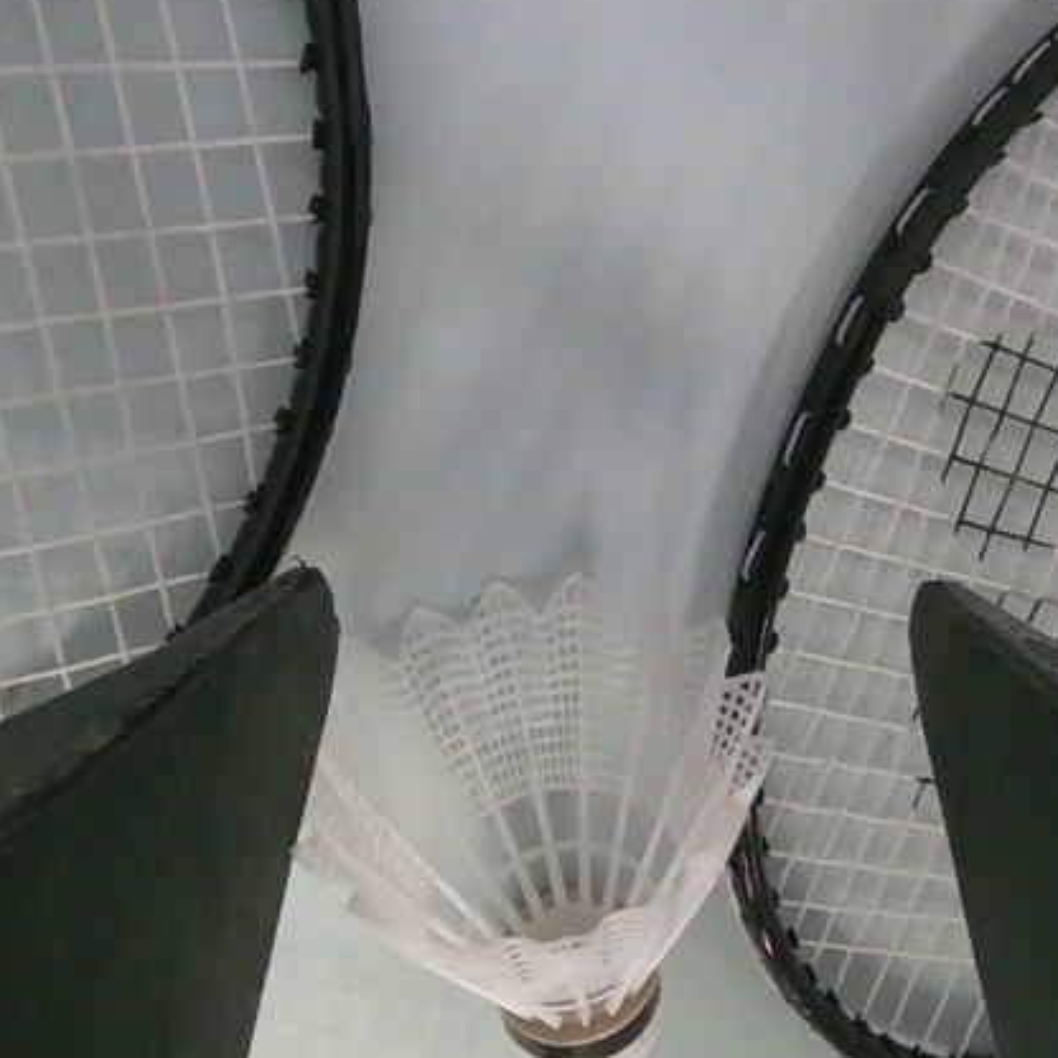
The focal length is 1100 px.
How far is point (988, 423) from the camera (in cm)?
18.3
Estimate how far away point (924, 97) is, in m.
0.165
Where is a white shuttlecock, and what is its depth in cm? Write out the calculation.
Pixel: (545, 764)
Edge pixels: (448, 978), (602, 607)
Apparent span = √((602 - 448)² + (978 - 607)²) = 402 px
Actual span ≈ 5.7 cm
Distance = focal length · actual span / apparent span = 1100 · 5.7 / 402 = 15.6 cm
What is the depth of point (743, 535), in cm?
17.6
